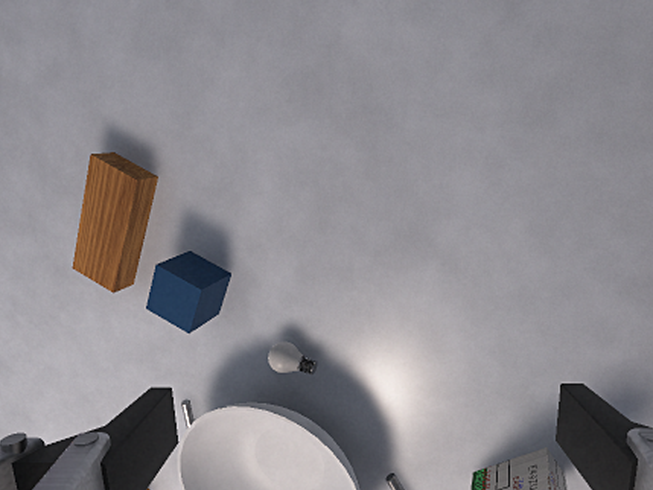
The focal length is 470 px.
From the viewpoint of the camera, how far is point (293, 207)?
346 millimetres

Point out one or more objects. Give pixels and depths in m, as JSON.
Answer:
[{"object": "block", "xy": [187, 291], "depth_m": 0.348}, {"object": "bowl", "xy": [267, 470], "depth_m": 0.414}, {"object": "bulb", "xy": [289, 359], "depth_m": 0.355}]

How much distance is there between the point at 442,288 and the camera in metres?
0.318

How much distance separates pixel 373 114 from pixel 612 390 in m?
0.240

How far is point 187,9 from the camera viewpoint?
0.340 metres

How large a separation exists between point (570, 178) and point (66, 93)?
1.239 feet

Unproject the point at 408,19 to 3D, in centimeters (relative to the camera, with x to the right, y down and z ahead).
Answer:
(5.2, -13.2, 28.8)

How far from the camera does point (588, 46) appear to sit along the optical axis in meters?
0.256

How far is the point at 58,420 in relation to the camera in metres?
0.512

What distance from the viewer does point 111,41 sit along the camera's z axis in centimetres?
36.8

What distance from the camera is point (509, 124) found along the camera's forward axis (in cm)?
27.9

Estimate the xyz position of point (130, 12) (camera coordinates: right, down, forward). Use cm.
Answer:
(-13.5, -16.1, 35.7)

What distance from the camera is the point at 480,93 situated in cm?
28.2
